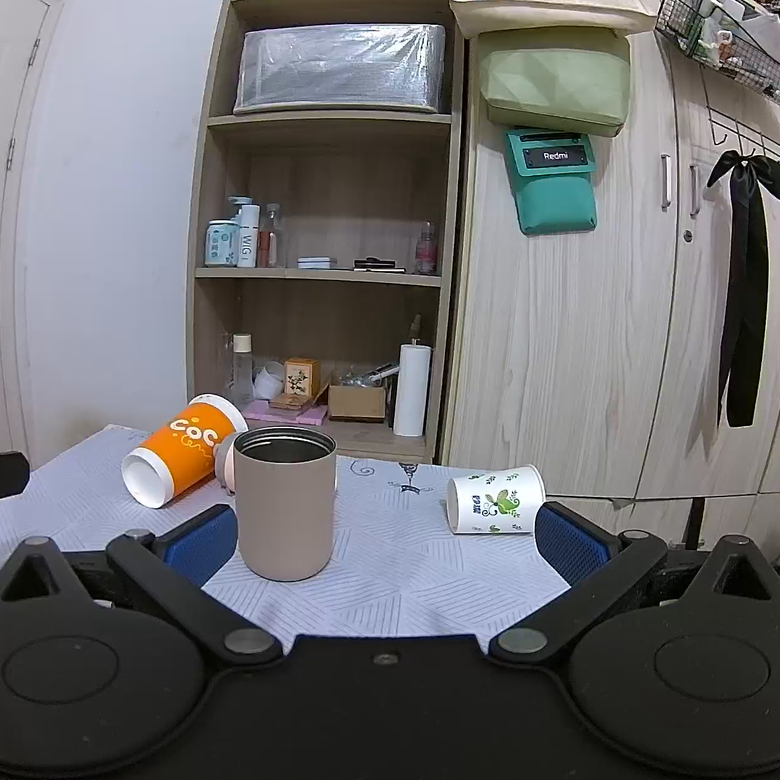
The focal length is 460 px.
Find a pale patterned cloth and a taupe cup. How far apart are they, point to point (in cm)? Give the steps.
Pale patterned cloth: at (398, 574), depth ≈ 36.8 cm
Taupe cup: at (285, 467), depth ≈ 31.1 cm
Offset across the image ≈ 12.6 cm
Depth offset = 36.8 − 31.1 = 5.7 cm
Total distance = √(offset across the image² + depth offset²) = √(12.6² + 5.7²) = 13.8 cm
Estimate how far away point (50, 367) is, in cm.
127.4
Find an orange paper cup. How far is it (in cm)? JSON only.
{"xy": [174, 456], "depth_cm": 42.6}
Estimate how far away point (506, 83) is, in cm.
57.1
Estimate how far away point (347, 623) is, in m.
0.305
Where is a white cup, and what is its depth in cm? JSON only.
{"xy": [267, 386], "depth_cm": 107.3}
